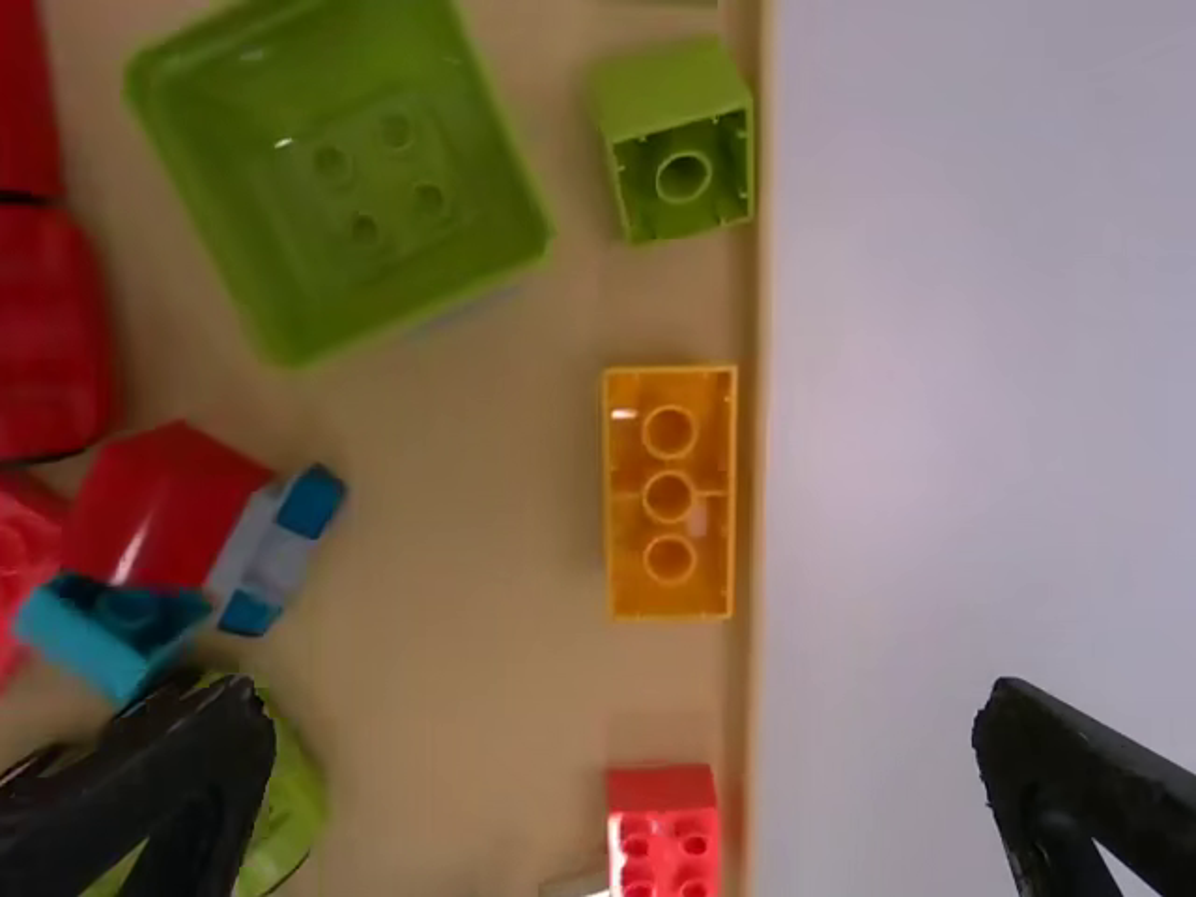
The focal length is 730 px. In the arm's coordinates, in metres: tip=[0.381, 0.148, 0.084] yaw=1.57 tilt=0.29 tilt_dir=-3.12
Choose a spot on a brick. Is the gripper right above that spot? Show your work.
Brick: pixel (671, 494)
Going straight down, the gripper lands at: (619, 538)
Error right in the picture ≈ 0.013 m
Error up in the picture ≈ 0.011 m
Picture right, in the arm's axes = (cos(yaw), sin(yaw)) = (cos(1.57), sin(1.57)) = (0.001, 1.000)
Picture up, in the arm's axes = (-sin(yaw), cos(yaw)) = (-1.000, 0.001)
Move = error right × picture right + error up × picture up = 0.013 × (0.001, 1.000) + 0.011 × (-1.000, 0.001) = (-0.011, 0.013) m
Goal = tip + move = (0.381, 0.148) + (-0.011, 0.013) = (0.370, 0.161) m
Length of the move = √((-0.011)² + 0.013²) = 0.017 m
Lined up (within 0.02 m)? 0.017 < 0.02, so yes
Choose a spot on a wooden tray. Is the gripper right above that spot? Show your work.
Wooden tray: pixel (468, 598)
Going straight down, the gripper lands at: (619, 538)
Error right in the picture ≈ -0.043 m
Error up in the picture ≈ -0.024 m
Picture right, in the arm's axes = (cos(yaw), sin(yaw)) = (cos(1.57), sin(1.57)) = (0.001, 1.000)
Picture up, in the arm's axes = (-sin(yaw), cos(yaw)) = (-1.000, 0.001)
Move = error right × picture right + error up × picture up = -0.043 × (0.001, 1.000) + (-0.024) × (-1.000, 0.001) = (0.024, -0.043) m
Goal = tip + move = (0.381, 0.148) + (0.024, -0.043) = (0.405, 0.105) m
Length of the move = √(0.024² + (-0.043)²) = 0.049 m
Lined up (within 0.02 m)? 0.049 ≥ 0.02, so no
